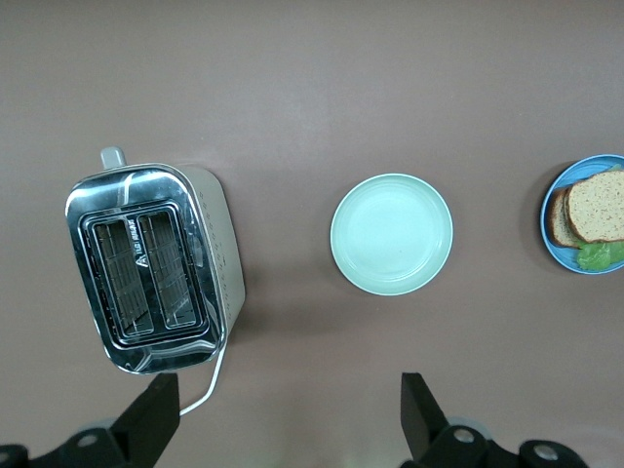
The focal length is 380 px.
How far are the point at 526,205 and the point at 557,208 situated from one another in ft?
0.15

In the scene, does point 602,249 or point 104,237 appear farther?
point 602,249

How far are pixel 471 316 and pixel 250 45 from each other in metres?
0.57

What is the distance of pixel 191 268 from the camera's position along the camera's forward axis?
437mm

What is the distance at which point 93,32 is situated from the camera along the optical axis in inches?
21.96

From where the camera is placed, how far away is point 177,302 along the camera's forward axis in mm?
456

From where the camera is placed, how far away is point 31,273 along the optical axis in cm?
61.5

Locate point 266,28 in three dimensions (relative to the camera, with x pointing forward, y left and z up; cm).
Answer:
(56.6, 7.3, 31.6)

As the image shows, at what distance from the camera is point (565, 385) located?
68.7cm

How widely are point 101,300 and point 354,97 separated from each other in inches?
17.78

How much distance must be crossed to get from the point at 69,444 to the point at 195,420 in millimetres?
644

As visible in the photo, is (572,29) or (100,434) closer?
(100,434)

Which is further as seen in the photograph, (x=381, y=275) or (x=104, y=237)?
(x=381, y=275)

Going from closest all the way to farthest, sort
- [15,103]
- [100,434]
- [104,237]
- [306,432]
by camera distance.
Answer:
[100,434] → [104,237] → [15,103] → [306,432]

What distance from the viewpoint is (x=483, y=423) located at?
694mm

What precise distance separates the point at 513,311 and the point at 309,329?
0.36 meters

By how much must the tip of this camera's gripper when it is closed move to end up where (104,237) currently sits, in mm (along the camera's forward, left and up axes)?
(274, 235, 63)

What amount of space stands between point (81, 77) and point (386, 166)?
488mm

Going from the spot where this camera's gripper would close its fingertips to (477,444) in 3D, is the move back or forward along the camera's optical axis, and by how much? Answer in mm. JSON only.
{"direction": "back", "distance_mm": 65}

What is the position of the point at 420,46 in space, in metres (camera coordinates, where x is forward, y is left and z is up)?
(0.579, -0.163, 0.296)

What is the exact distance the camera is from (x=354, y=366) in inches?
26.16

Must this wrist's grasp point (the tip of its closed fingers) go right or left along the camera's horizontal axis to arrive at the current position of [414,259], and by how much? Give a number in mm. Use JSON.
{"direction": "right", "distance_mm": 176}

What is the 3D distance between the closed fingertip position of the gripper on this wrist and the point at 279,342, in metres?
0.50

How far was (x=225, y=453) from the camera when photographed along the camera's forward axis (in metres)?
0.68

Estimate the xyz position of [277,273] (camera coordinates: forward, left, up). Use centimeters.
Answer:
(63.1, 6.3, -5.9)

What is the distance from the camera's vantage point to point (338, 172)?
1.991 feet

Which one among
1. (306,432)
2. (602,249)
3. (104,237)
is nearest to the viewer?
(104,237)
